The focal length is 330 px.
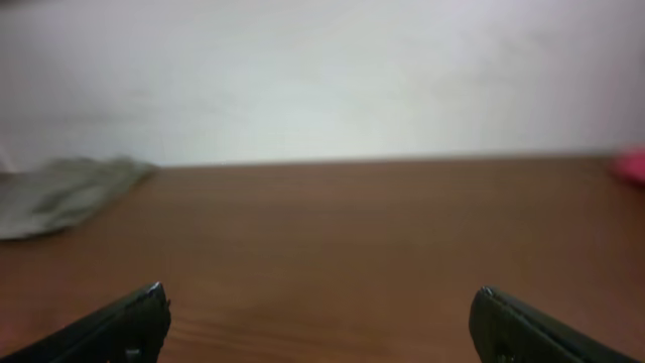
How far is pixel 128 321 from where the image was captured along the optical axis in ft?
0.246

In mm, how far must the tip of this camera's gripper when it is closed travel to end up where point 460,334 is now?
239

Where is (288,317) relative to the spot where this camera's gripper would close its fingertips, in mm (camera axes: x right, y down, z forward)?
(-30, 99, 223)

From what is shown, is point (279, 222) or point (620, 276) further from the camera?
point (279, 222)

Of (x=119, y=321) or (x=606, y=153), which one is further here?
(x=606, y=153)

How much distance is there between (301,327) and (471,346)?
0.481ft

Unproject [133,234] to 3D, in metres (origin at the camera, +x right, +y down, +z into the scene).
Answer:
(-0.286, 0.083, 0.499)

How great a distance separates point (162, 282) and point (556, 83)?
2.109ft

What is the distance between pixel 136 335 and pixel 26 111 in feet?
3.159

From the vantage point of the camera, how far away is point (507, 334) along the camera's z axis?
7.8cm

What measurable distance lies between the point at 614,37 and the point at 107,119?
94.5cm

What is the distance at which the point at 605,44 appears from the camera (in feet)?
1.579

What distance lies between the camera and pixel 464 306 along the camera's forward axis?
0.302 meters

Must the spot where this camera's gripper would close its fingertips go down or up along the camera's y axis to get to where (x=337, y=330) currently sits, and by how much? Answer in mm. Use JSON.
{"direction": "down", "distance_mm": 102}

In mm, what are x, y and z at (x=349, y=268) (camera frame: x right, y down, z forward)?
(33, 99, 368)

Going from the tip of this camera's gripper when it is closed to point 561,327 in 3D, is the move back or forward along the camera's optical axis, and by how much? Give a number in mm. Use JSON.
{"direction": "back", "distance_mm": 28}

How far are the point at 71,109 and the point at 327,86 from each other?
59.5 cm

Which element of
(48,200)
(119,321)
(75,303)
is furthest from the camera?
(48,200)

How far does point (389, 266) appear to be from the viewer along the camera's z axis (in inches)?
14.27

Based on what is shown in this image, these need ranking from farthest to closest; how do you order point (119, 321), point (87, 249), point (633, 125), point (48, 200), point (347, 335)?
1. point (48, 200)
2. point (633, 125)
3. point (87, 249)
4. point (347, 335)
5. point (119, 321)

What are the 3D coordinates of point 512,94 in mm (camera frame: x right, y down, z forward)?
(319, -142, 536)

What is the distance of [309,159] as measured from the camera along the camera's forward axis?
66.4cm

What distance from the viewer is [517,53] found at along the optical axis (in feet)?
1.671

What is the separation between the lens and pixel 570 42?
1.602 ft

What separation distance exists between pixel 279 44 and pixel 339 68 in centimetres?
11.3

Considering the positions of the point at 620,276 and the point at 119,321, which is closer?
the point at 119,321

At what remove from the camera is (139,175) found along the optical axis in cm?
71.3
